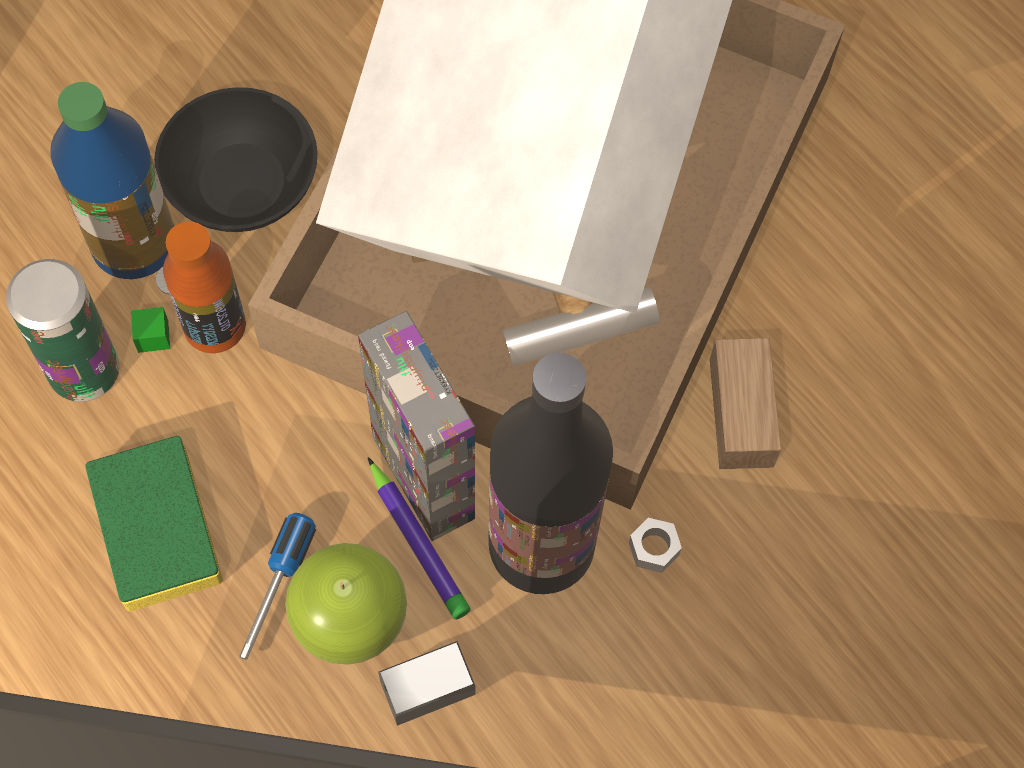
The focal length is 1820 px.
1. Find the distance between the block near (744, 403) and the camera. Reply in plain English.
4.3ft, roughly.
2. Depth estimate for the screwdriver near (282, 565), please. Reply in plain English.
Maybe 4.1ft.
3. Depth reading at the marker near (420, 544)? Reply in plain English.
Close to 4.2ft.
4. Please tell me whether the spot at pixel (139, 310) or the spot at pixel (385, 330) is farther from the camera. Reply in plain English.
The spot at pixel (139, 310) is deeper.
